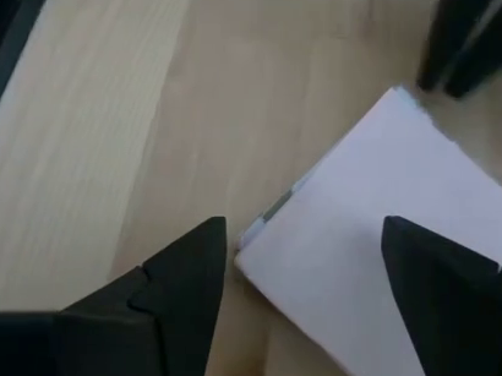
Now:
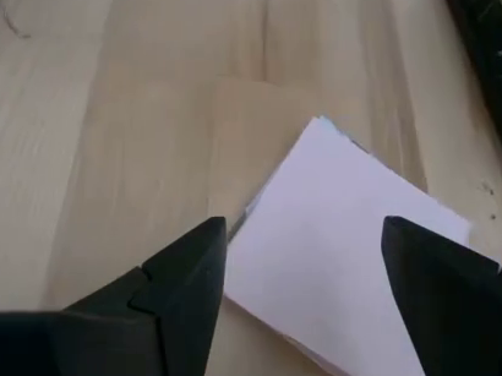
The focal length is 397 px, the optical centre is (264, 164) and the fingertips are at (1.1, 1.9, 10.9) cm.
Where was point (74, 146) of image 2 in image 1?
[156, 100]
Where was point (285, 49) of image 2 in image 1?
[392, 10]
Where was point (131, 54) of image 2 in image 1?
[224, 3]
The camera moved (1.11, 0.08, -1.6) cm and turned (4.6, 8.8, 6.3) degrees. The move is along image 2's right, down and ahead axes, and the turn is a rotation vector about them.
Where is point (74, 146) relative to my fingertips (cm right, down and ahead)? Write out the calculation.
Same point in image 1: (156, 100)
Lens distortion: small
With the camera's turn undone = (156, 100) rotated by (-4.6, -8.8, -6.3) degrees = (83, 146)
Shift in x = 83 - 74 = 9 px, too small to triangulate
Depth by eye ~ 13.4 cm
Right of the camera = (x - centre x) * depth / focal length = (74 - 264) * 13.4 / 397 = -6.4 cm
Down from the camera = (y - centre y) * depth / focal length = (146 - 164) * 13.4 / 397 = -0.6 cm
From the fingertips = (right, down, depth) - fingertips = (-6.4, -0.6, 13.4) - (1.1, 1.9, 10.9) = (-7.5, -2.5, 2.5) cm
Between the fingers? no
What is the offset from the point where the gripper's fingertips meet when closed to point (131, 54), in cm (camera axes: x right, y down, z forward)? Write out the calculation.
Same point in image 1: (224, 3)
Lens distortion: small
With the camera's turn undone = (224, 3) rotated by (-4.6, -8.8, -6.3) degrees = (147, 43)
Shift in x = 147 - 131 = 16 px
Pixels from centre = 147 - 264 = -117 px
Depth = (focal length * move right - pixels from centre * move ahead) / shift = (397 * 1.11 - (-117) * (-1.6)) / 16 = (440.67 - 187.2) / 16 = 253.47 / 16 = 15.8 cm
Right of the camera = (x - centre x) * depth / focal length = (131 - 264) * 15.8 / 397 = -5.3 cm
Down from the camera = (y - centre y) * depth / focal length = (54 - 164) * 15.8 / 397 = -4.4 cm
From the fingertips = (right, down, depth) - fingertips = (-5.3, -4.4, 15.8) - (1.1, 1.9, 10.9) = (-6.4, -6.3, 4.9) cm
Between the fingers? no
